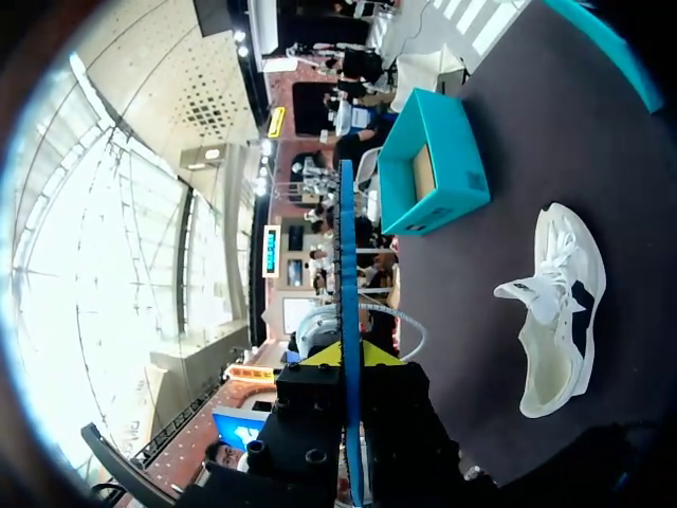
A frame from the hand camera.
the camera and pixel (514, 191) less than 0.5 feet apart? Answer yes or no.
no
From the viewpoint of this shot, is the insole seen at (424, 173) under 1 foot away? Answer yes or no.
no
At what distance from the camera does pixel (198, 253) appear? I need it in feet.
17.0 feet
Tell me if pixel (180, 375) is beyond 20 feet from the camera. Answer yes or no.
no
